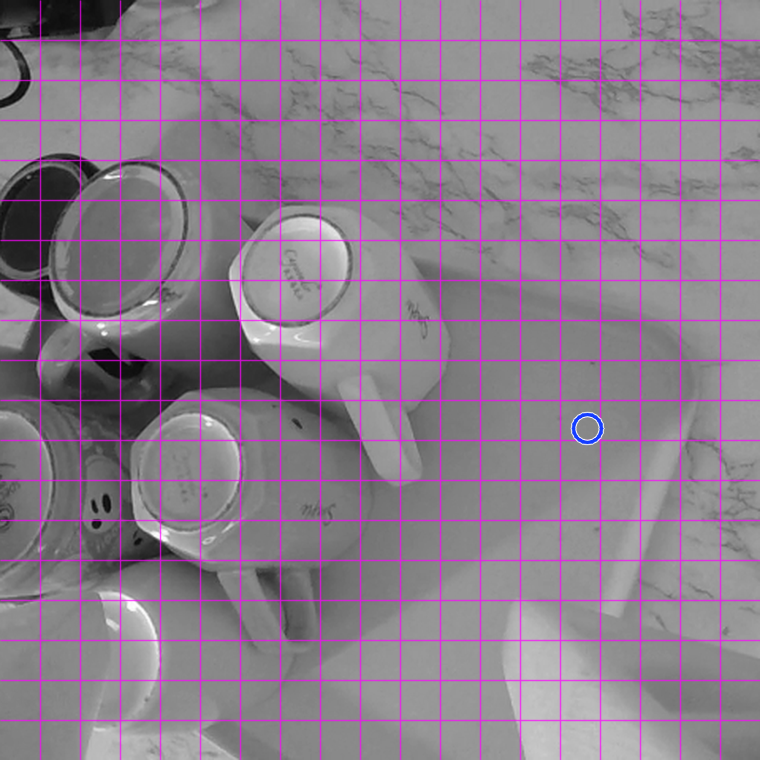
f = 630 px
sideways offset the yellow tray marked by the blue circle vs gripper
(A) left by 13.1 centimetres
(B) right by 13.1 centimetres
B
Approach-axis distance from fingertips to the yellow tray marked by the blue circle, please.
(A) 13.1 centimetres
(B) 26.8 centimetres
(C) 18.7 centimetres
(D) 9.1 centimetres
C
